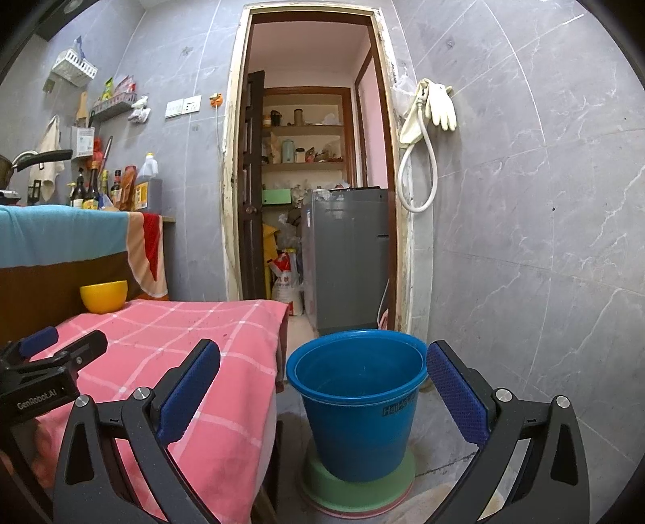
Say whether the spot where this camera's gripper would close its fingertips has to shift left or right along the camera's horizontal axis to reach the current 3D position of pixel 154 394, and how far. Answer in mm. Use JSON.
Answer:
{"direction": "left", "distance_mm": 59}

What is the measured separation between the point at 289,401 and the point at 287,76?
2479 millimetres

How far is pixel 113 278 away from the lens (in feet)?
1.599

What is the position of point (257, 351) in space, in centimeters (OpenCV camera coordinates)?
(-8.1, 10.6, 29.8)

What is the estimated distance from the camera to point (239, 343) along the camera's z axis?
0.987 ft

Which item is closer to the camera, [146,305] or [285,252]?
[146,305]

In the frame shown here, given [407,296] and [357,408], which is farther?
[407,296]

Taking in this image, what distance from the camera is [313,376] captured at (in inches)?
18.95

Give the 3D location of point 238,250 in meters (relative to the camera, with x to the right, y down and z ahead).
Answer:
(-0.308, -0.066, 0.902)

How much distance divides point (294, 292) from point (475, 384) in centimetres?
173.6

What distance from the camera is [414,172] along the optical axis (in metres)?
0.877

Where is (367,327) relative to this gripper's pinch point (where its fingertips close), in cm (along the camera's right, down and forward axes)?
(26.7, 29.8, 122.3)

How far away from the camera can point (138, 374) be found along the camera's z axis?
213mm

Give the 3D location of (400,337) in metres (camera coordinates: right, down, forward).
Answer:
(0.165, 0.140, 0.475)

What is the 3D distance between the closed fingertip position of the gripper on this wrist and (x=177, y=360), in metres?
0.231

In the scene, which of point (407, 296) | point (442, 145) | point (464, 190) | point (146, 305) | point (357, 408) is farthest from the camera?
point (407, 296)

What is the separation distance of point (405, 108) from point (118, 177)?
1.171 metres

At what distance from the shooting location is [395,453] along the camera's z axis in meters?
0.360

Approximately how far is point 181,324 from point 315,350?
27.0 centimetres

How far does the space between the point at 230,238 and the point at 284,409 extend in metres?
0.658

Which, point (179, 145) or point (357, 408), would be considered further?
point (179, 145)

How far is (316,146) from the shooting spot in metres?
2.032

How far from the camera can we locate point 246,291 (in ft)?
3.286

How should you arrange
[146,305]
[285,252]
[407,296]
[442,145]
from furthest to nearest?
[285,252]
[407,296]
[442,145]
[146,305]

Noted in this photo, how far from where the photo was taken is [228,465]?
146 millimetres

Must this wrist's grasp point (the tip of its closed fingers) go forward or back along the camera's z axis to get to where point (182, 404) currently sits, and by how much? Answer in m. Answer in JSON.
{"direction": "back", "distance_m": 0.059}

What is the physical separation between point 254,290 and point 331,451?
1.412 meters
